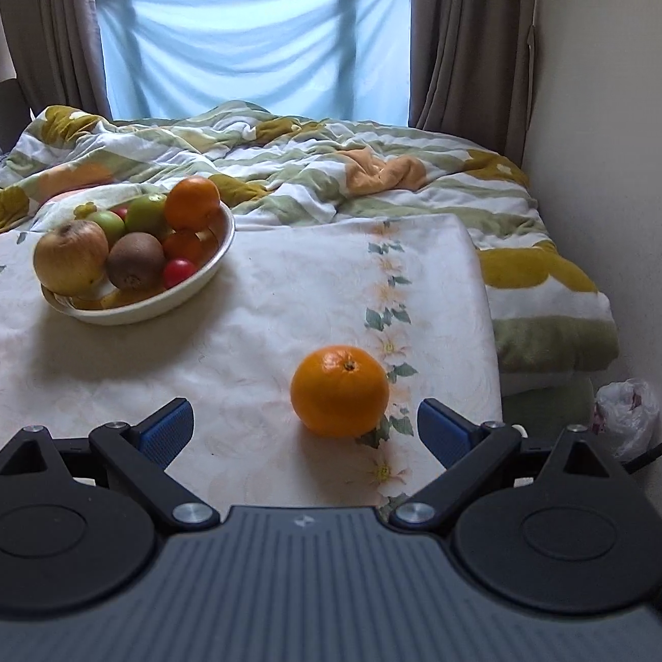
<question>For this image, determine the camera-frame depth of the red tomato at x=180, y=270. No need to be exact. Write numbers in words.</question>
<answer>thirty centimetres</answer>
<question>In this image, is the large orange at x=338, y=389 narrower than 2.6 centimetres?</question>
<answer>no</answer>
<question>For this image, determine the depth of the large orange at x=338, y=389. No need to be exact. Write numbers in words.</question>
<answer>twenty centimetres</answer>
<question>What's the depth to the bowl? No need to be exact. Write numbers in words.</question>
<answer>twenty-seven centimetres</answer>
